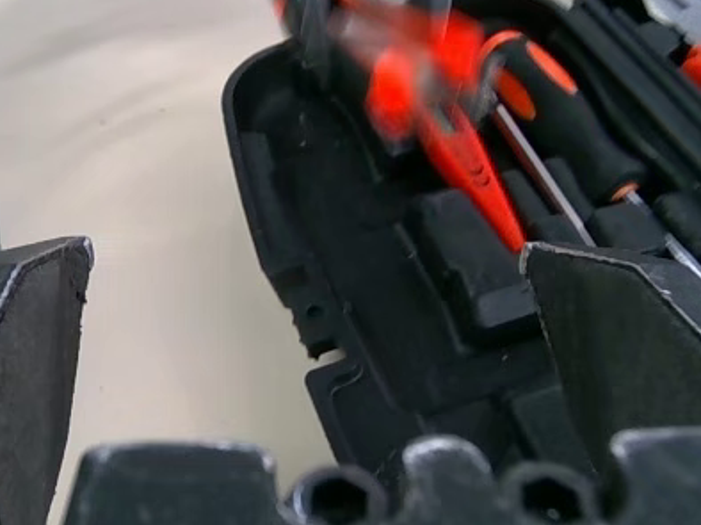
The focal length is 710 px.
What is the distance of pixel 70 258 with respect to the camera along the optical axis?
0.092 m

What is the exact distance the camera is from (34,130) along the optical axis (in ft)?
0.986

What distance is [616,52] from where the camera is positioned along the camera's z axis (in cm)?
26.6

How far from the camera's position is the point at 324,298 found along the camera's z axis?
213 mm

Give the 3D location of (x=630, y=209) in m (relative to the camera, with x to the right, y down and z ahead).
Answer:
(0.086, -0.017, 0.230)

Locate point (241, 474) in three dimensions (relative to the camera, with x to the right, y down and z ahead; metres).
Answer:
(-0.008, 0.015, 0.051)

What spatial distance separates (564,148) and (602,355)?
175 millimetres

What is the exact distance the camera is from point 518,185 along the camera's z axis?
242mm

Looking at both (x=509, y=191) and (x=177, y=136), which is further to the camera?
(x=177, y=136)

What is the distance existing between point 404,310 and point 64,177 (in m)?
0.154

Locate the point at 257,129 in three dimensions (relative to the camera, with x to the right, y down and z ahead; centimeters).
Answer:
(-3.6, -5.1, 26.8)

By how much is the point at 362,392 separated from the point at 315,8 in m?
0.129

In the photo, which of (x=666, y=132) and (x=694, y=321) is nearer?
(x=694, y=321)

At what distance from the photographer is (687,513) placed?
0.167 ft

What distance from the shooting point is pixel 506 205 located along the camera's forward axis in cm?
23.6

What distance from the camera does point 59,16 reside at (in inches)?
13.60

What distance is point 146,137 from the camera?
0.293 m

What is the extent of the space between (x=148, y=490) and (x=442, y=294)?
0.616 ft

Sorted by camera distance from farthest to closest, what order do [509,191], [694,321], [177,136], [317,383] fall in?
[177,136] → [509,191] → [317,383] → [694,321]

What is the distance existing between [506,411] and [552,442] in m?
0.015

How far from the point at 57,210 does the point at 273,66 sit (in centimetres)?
10.4

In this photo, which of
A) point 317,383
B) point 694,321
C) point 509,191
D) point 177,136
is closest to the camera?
point 694,321
